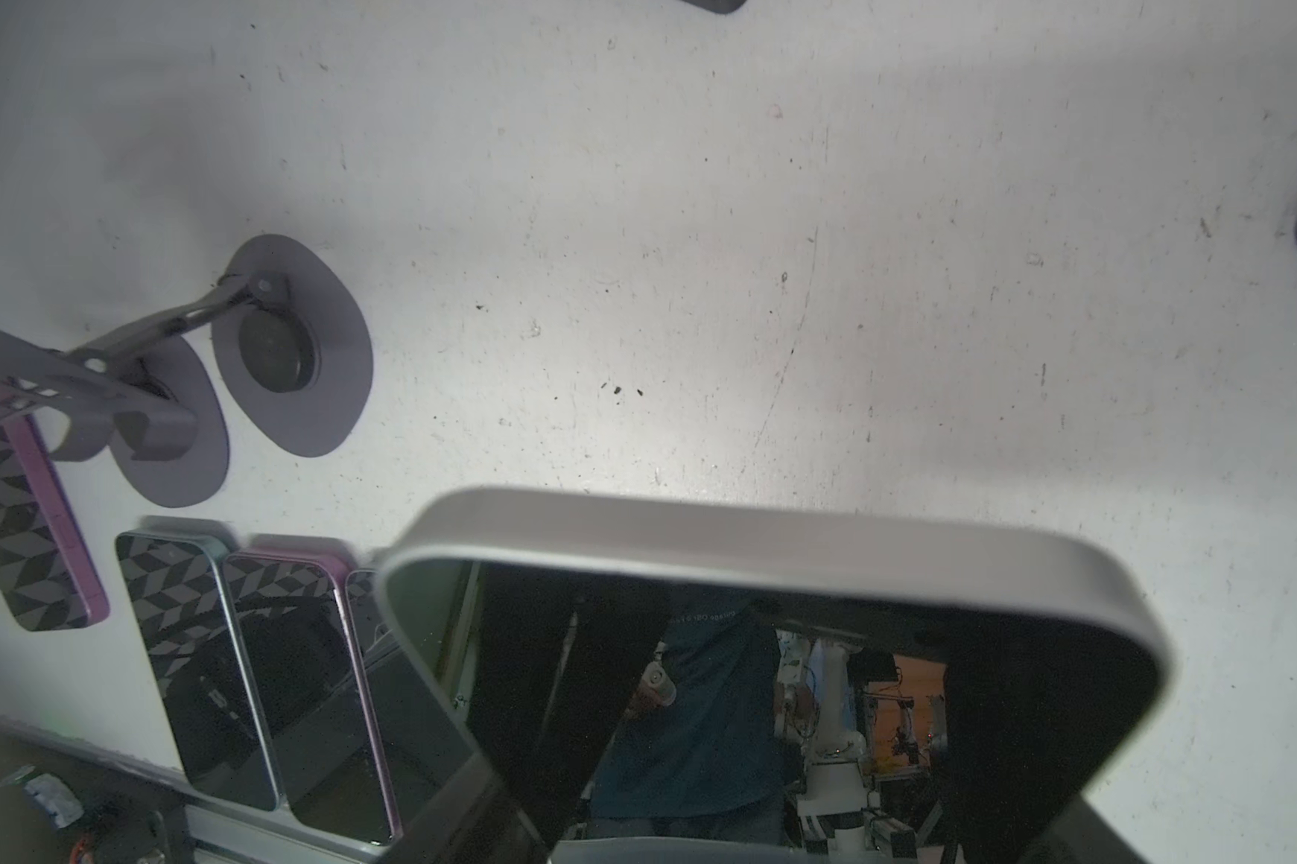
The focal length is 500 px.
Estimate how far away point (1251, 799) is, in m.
0.159
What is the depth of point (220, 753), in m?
0.269
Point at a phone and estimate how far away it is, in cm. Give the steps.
Pixel: (169, 564)
Endpoints: (168, 532), (225, 799)
Size in pixels = √((225 − 168)² + (799 − 532)²) = 273 px
Physical size ≈ 14.2 cm
Depth = focal length × physical size / size in pixels = 500 × 14.2 / 273 = 26.0 cm
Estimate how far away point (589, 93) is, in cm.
16.9
